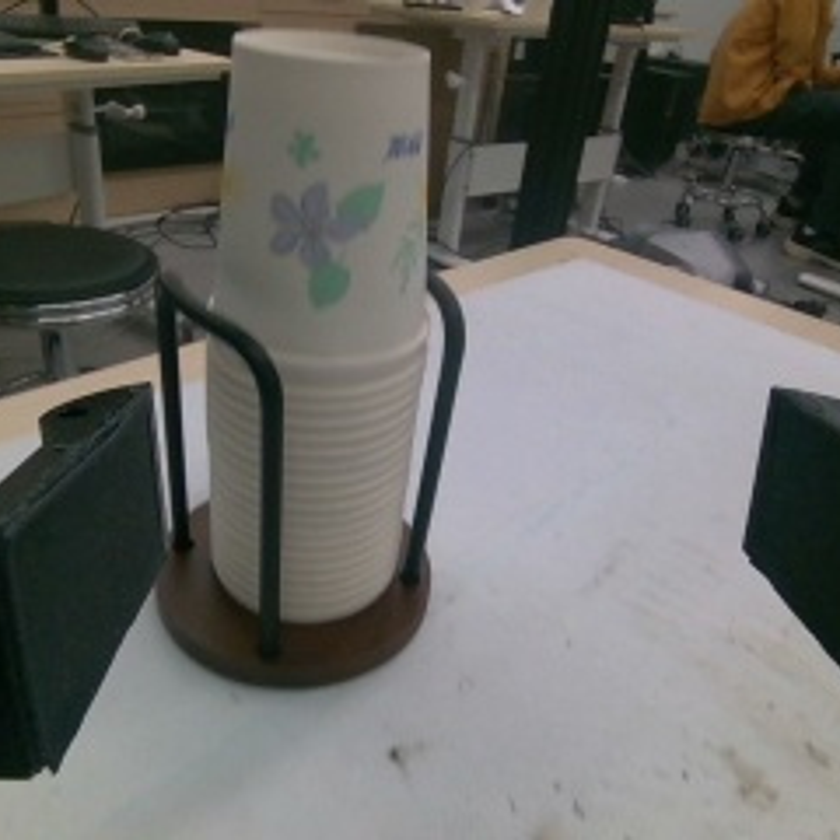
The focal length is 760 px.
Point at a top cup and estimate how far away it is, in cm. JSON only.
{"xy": [320, 288], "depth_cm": 20.7}
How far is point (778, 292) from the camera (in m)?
2.523
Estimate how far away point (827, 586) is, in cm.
8.9
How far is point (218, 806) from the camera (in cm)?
22.6
